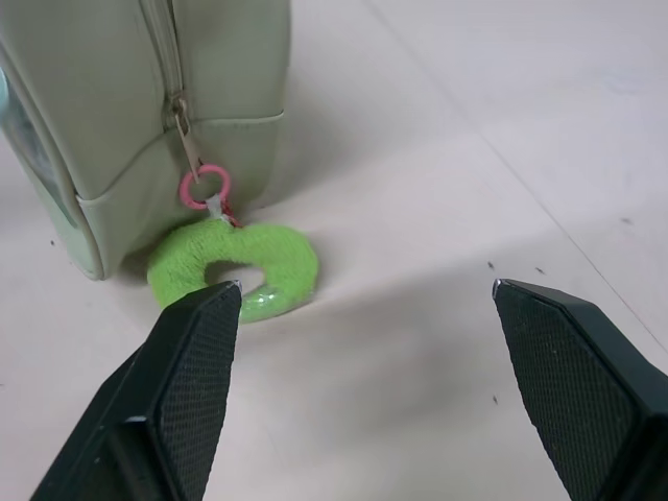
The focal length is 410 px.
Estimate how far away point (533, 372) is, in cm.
8.4
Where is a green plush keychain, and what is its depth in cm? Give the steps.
Pixel: (277, 249)
Edge pixels: (175, 230), (313, 288)
Size in pixels = sqrt((313 - 175)^2 + (288 - 230)^2) = 150 px
True size: about 7.1 cm
Depth = focal length * true size / size in pixels = 410 * 7.1 / 150 = 19.4 cm
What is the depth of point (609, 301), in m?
0.23
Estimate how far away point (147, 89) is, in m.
0.14
